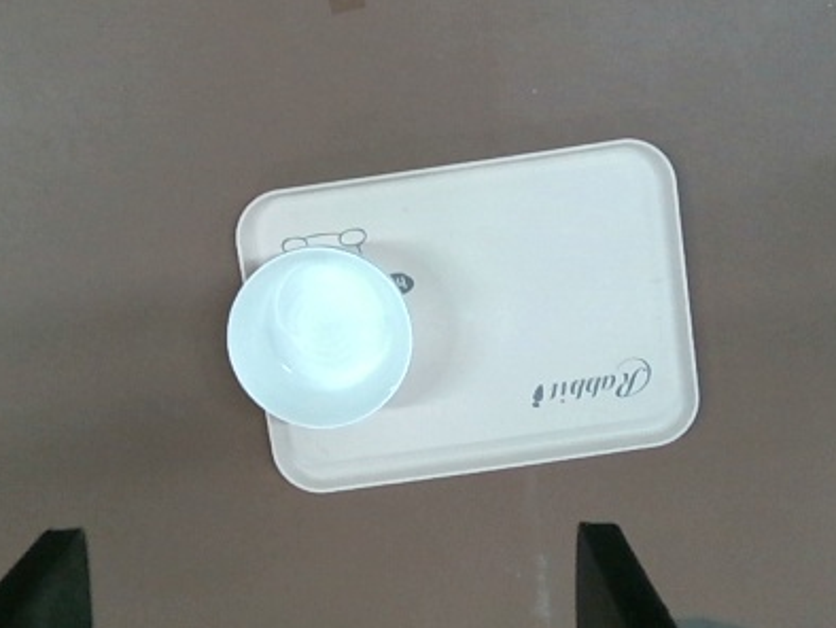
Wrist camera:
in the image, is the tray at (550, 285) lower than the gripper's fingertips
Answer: no
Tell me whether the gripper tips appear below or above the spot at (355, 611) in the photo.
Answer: above
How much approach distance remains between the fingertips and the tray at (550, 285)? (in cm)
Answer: 41.4
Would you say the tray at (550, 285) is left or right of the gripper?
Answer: right
